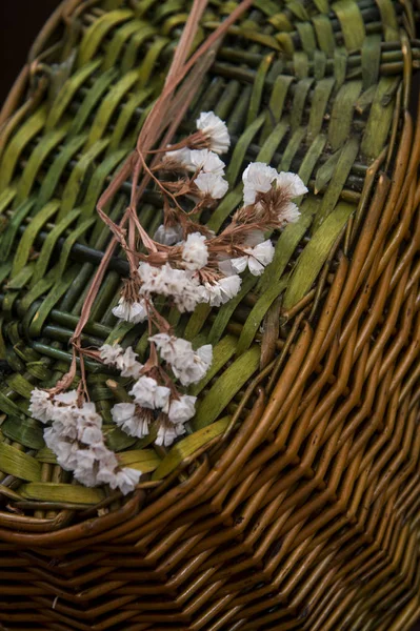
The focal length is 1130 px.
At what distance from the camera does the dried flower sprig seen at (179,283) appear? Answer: Approximately 33.1 cm
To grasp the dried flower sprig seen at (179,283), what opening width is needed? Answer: Approximately 5.0 cm
